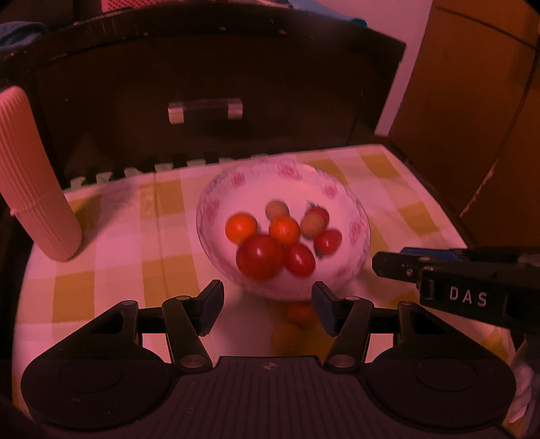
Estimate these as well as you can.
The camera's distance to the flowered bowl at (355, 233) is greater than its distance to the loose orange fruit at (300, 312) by 0.057 m.
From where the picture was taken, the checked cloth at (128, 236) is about 0.244 m away.
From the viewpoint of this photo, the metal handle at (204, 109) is 0.261 m away.
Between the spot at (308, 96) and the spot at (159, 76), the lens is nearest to the spot at (159, 76).
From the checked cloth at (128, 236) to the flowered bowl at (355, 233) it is 0.244 m.
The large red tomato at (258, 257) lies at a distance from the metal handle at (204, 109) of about 0.180 m.
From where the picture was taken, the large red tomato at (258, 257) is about 0.207 m away.
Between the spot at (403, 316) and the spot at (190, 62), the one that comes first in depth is the spot at (403, 316).
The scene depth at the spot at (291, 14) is 0.203 m.
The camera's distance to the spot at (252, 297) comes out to 0.227 m.
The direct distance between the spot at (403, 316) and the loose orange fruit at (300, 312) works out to 0.132 m.
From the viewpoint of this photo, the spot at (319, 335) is 0.211 m away.
